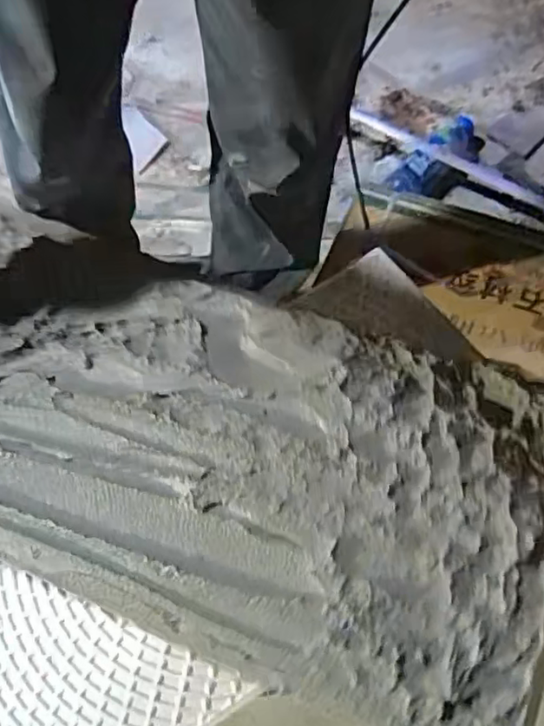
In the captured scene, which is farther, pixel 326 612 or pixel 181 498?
pixel 181 498

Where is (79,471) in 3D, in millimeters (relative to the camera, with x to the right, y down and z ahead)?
(-155, 90, 451)

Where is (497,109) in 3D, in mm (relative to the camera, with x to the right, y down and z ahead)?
(439, -467, 1327)

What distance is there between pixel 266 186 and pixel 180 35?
0.817 metres

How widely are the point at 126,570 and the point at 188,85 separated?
3.870 feet

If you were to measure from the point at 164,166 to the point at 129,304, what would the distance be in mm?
852

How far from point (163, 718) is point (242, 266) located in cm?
58.0

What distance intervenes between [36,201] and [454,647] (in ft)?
2.179

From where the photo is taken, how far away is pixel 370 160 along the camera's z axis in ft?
4.351

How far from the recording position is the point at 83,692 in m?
0.438

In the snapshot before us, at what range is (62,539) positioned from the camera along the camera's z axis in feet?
1.378

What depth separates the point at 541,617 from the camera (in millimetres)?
382

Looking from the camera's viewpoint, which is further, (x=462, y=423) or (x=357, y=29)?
(x=357, y=29)

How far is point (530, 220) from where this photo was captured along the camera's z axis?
117.4 cm

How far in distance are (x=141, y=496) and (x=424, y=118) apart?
3.746 feet

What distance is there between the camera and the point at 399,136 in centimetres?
131.4

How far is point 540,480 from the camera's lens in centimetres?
43.7

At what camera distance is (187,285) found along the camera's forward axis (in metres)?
0.530

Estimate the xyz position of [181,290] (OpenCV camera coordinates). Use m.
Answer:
(-0.079, -0.055, 0.526)

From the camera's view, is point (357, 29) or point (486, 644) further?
point (357, 29)

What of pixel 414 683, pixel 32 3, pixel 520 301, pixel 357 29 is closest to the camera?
pixel 414 683

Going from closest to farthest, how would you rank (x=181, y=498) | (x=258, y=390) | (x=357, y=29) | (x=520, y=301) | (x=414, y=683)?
1. (x=414, y=683)
2. (x=181, y=498)
3. (x=258, y=390)
4. (x=357, y=29)
5. (x=520, y=301)

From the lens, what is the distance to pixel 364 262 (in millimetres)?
659
